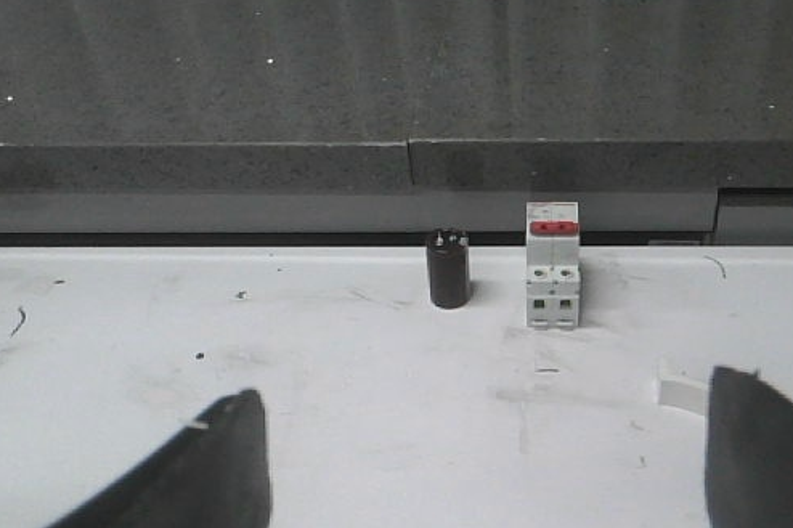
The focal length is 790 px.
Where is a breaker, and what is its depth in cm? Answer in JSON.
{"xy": [553, 223], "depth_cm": 51.6}
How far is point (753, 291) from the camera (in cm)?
55.9
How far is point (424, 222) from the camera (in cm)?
61.8
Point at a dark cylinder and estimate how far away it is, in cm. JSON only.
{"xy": [445, 244], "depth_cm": 54.1}
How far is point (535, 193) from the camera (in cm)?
58.6
